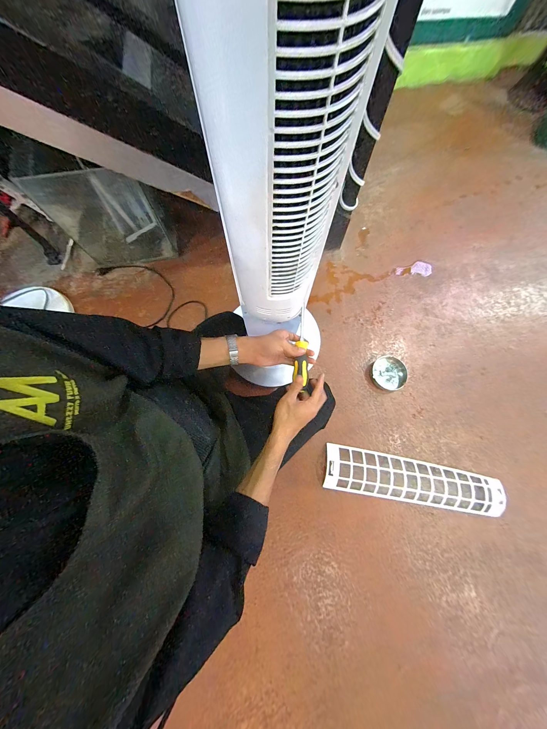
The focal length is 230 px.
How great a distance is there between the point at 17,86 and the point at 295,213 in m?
0.590

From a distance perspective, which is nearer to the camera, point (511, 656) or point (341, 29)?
point (341, 29)

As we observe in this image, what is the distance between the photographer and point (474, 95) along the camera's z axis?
1150mm

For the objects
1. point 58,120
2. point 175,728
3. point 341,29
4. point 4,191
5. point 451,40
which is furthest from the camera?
point 451,40

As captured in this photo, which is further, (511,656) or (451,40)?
(451,40)

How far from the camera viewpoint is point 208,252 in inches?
36.73

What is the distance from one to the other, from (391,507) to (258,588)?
45.1 centimetres

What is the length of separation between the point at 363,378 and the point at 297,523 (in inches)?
19.91

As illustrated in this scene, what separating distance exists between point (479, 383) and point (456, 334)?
0.188 metres

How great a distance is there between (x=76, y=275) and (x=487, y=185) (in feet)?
5.831

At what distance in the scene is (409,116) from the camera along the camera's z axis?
1.144m

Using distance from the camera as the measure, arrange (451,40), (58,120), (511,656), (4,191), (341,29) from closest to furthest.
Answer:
1. (341,29)
2. (58,120)
3. (511,656)
4. (4,191)
5. (451,40)

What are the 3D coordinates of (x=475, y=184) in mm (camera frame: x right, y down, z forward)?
(893, -797, 1019)

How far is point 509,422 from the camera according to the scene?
777mm

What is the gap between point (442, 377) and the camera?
0.813 metres

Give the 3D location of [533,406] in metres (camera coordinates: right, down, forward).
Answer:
(0.885, 0.144, 0.784)

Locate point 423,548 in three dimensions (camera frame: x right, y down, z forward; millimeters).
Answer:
(447, 549, 687)

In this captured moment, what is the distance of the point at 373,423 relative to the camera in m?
0.771

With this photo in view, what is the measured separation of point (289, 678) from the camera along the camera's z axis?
0.599m

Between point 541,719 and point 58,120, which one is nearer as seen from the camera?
point 58,120

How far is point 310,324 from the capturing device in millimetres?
793

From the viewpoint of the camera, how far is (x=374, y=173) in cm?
104.7

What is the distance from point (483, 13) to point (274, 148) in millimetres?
1744
